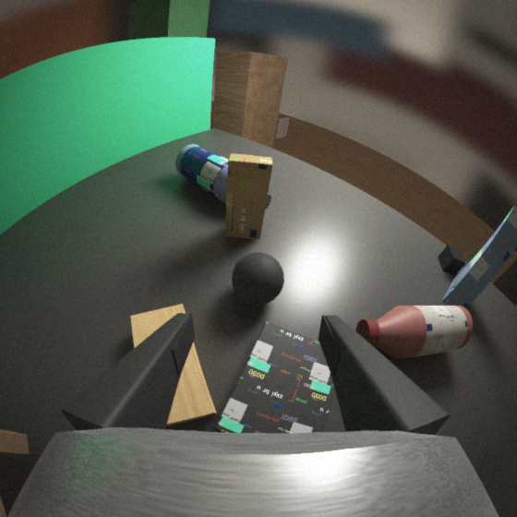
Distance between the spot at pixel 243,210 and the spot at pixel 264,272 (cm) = 10.4
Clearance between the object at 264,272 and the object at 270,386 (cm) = 2.0
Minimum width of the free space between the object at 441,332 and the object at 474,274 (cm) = 5.1
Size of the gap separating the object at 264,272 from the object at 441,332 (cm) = 9.2
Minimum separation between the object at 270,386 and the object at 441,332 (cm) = 1.9
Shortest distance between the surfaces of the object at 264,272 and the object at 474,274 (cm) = 28.5
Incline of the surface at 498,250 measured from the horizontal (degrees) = 65
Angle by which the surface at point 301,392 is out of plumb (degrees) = 90
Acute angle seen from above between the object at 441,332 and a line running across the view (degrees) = 2
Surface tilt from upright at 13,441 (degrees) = 23
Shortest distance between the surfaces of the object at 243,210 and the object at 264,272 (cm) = 6.2
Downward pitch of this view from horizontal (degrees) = 49
